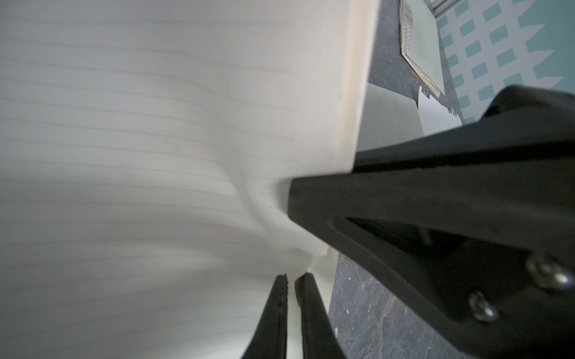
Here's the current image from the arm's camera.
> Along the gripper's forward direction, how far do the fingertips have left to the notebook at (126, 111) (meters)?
0.041 m
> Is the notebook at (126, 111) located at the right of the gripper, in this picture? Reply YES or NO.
NO
